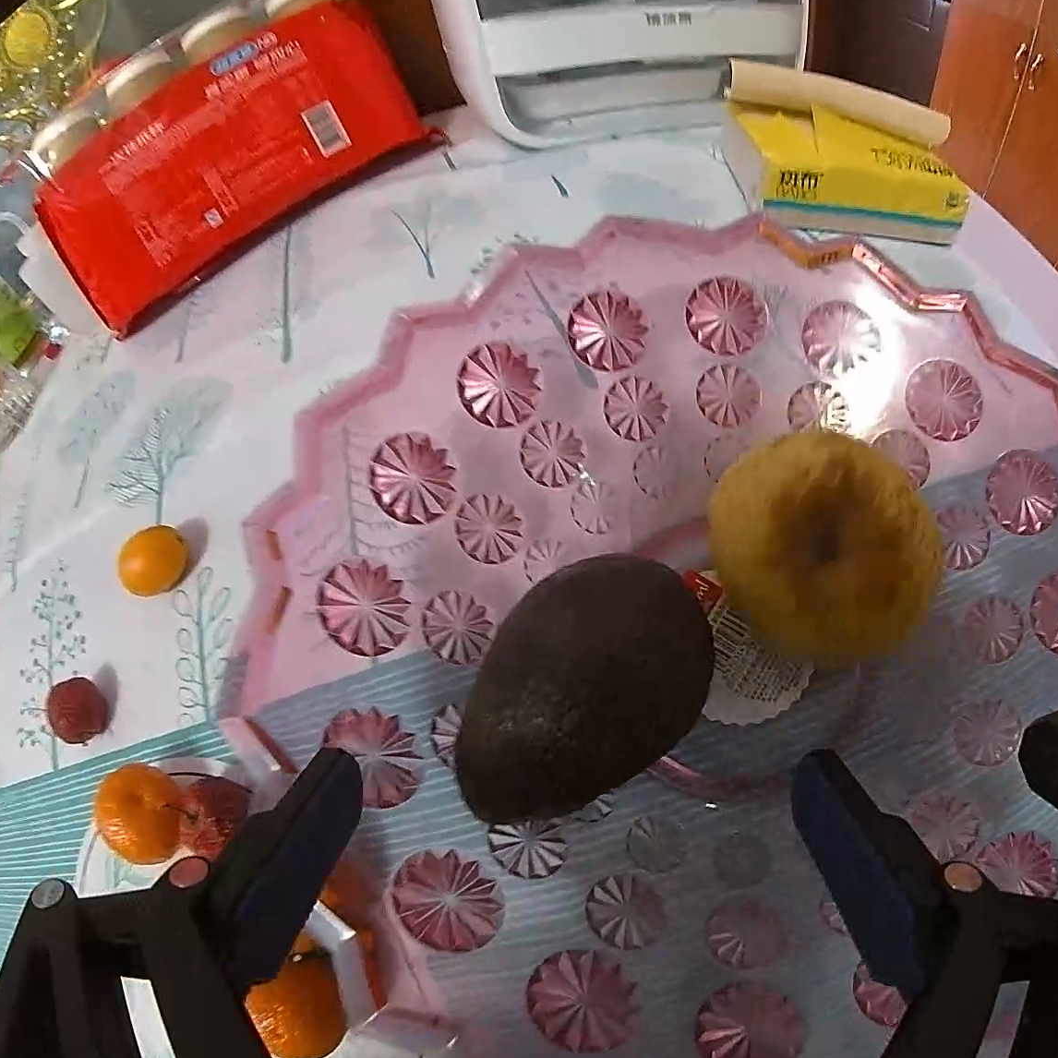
Q1. Ignore everything else; how wide is the dark avocado?
A1. Close to 7.0 cm.

Q2. From this vantage point, how far off is the dark avocado?
A2. Estimated at 12.7 cm.

